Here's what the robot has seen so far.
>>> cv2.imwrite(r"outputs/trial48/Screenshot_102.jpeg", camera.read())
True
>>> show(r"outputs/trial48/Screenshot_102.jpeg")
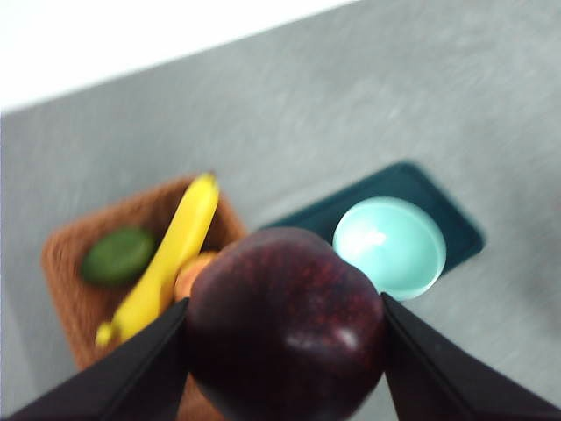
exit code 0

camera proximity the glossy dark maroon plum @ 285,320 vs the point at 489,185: glossy dark maroon plum @ 285,320
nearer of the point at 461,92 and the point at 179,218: point at 179,218
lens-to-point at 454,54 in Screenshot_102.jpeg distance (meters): 0.729
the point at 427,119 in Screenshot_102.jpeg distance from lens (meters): 0.639
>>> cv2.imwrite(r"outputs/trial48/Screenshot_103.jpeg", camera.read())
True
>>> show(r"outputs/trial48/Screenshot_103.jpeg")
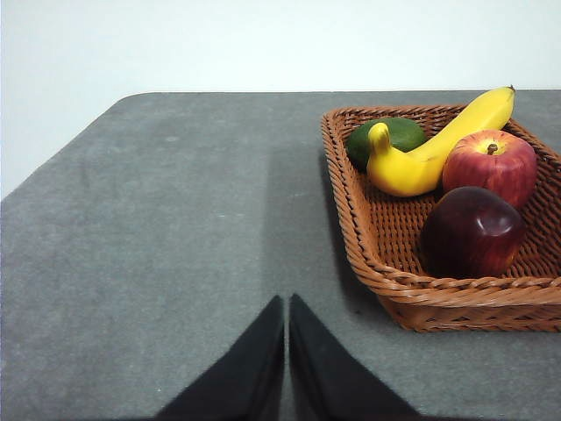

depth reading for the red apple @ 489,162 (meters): 0.308
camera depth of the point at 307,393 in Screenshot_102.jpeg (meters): 0.089
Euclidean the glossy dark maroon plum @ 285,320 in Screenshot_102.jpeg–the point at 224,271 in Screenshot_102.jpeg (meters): 0.023
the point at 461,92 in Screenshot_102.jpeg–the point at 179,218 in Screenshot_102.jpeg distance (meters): 0.524
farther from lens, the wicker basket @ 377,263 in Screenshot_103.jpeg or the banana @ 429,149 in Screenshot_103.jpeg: banana
